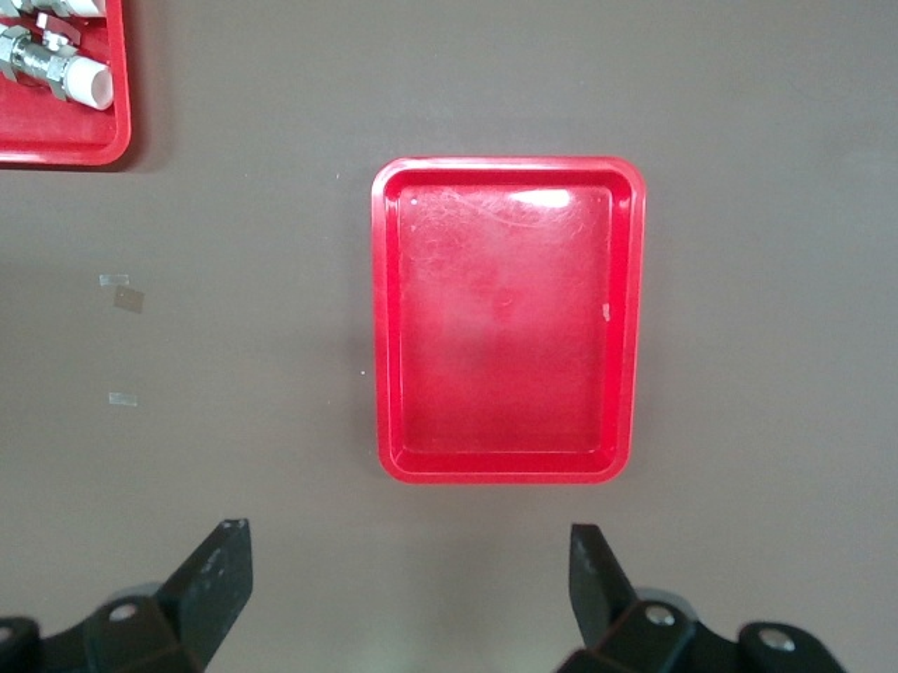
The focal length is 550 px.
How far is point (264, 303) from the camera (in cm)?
57.0
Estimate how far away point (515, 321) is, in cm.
56.9
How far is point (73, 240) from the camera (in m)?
0.559
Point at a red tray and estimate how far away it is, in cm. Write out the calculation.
Position in the image: (510, 258)
Endpoints: (508, 159), (508, 481)
Size in pixels = 481 − 159 = 322 px
True size ≈ 32.5 cm
Distance = focal length × true size / size in pixels = 550 × 32.5 / 322 = 55.5 cm
